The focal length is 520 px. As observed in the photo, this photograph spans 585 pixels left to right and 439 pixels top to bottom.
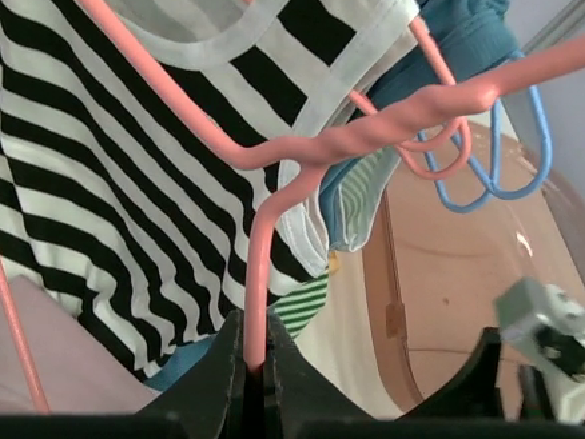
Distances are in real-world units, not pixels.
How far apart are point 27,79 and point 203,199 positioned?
0.514 ft

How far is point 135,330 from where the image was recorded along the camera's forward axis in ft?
1.39

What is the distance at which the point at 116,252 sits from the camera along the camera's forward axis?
0.44 m

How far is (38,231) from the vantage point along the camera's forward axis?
41.5 cm

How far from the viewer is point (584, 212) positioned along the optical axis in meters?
0.71

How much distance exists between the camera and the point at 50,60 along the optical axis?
0.35 m

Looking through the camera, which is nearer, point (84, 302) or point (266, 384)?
point (266, 384)

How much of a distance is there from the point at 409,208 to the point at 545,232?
19.7cm

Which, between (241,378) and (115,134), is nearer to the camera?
(241,378)

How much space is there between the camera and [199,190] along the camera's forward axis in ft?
1.08

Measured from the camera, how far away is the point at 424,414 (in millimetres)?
358

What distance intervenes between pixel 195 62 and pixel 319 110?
0.08 metres

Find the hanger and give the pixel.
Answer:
(371, 135)

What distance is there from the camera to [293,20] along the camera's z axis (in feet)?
0.71

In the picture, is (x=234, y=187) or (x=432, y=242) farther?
(x=432, y=242)

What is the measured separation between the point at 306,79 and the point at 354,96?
0.02 metres

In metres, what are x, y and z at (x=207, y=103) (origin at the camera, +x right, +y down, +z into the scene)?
(-0.045, -0.061, 0.278)

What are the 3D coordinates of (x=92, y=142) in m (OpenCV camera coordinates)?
(-0.149, -0.058, 0.385)
